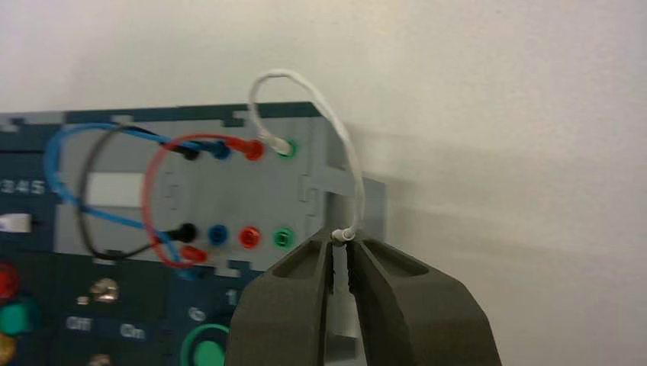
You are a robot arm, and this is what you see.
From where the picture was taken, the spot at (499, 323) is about 25.4 centimeters away.
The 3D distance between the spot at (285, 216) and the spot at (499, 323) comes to 19.2 centimeters.
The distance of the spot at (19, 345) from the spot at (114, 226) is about 12.5 centimeters.
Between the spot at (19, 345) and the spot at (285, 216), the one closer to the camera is the spot at (285, 216).
